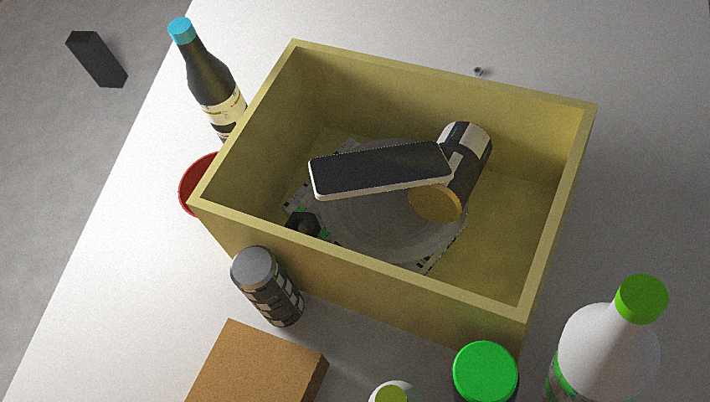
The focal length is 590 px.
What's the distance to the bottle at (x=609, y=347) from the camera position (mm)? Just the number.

445

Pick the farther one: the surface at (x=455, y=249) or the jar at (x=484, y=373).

surface at (x=455, y=249)

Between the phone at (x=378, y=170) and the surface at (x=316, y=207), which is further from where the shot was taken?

surface at (x=316, y=207)

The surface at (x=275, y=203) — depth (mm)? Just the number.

826

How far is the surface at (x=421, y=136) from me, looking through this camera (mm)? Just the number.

807

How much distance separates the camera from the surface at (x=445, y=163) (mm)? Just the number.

669

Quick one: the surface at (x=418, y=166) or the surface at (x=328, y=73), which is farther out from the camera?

surface at (x=328, y=73)

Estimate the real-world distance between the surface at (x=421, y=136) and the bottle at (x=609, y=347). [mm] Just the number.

424

